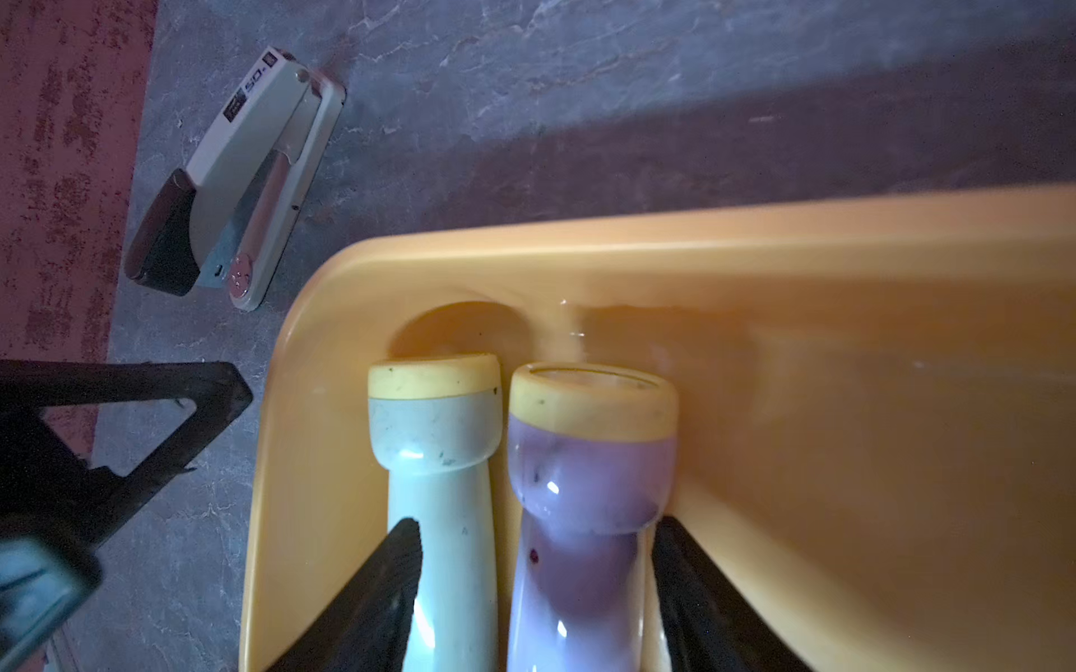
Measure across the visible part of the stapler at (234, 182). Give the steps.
True span ≈ 14.0 cm
Endpoints: (188, 291), (289, 53)
Apparent span = sqrt((289 - 188)^2 + (291 - 53)^2) = 259 px
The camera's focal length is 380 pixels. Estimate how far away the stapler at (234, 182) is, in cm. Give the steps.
Distance = focal length * true span / apparent span = 380 * 14.0 / 259 = 20.5 cm
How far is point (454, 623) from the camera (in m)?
0.118
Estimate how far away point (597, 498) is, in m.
0.087
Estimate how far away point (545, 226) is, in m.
0.073
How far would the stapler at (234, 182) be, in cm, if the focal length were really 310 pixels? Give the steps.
Distance = focal length * true span / apparent span = 310 * 14.0 / 259 = 16.8 cm
